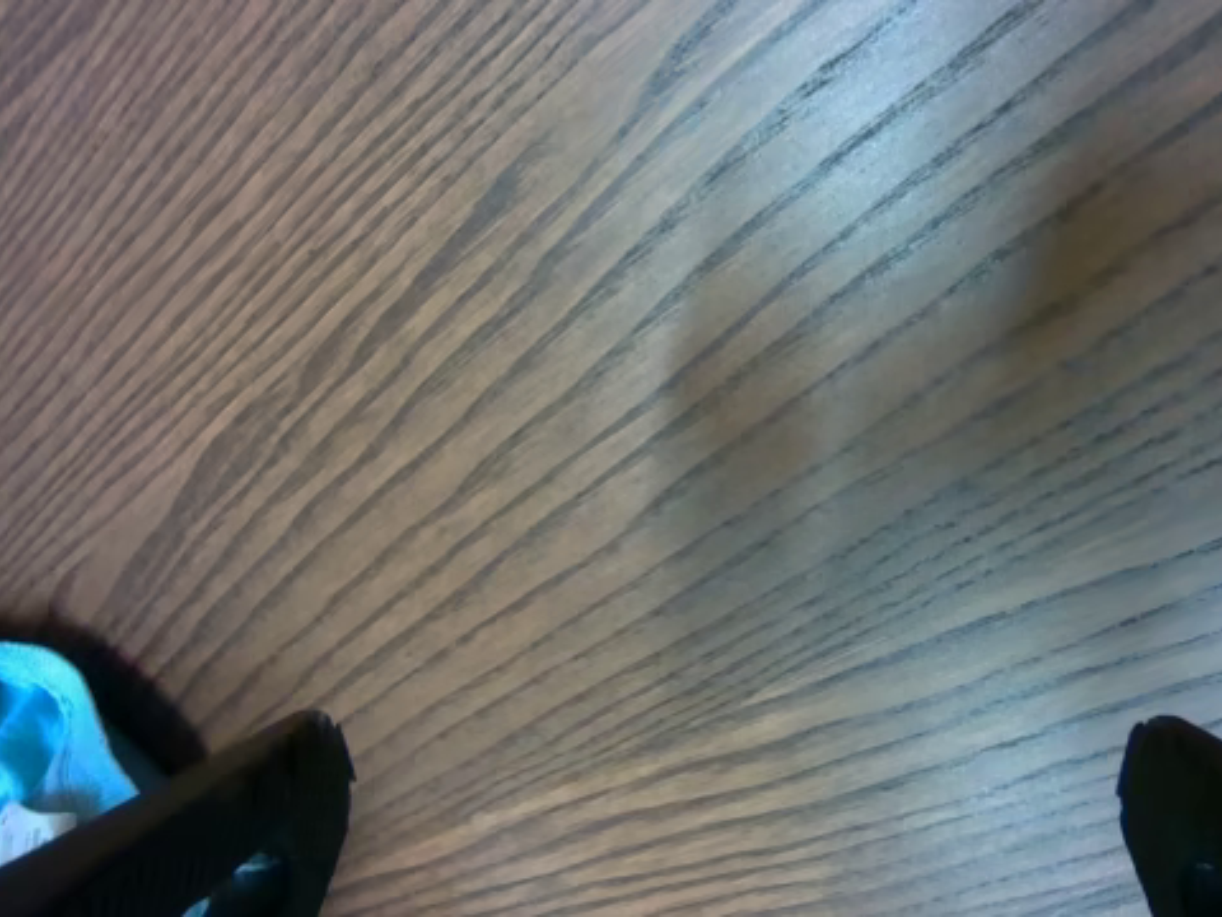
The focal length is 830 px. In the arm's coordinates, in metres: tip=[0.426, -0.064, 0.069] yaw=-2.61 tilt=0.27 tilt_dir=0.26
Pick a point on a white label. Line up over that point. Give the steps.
White label: pixel (24, 829)
Spot straight below the gripper: (832, 502)
Error right in the picture ≈ -0.223 m
Error up in the picture ≈ -0.117 m
Picture right, in the arm's axes = (cos(yaw), sin(yaw)) = (cos(-2.61), sin(-2.61)) = (-0.862, -0.507)
Picture up, in the arm's axes = (-sin(yaw), cos(yaw)) = (0.507, -0.862)
Move = error right * picture right + error up * picture up = -0.223 * (-0.862, -0.507) + (-0.117) * (0.507, -0.862) = (0.133, 0.214) m
Goal = tip + move = (0.426, -0.064) + (0.133, 0.214) = (0.559, 0.150) m
Length of the move = sqrt(0.133^2 + 0.214^2) = 0.252 m
Already lined up (within 0.02 m)? 0.252 >= 0.02, so no
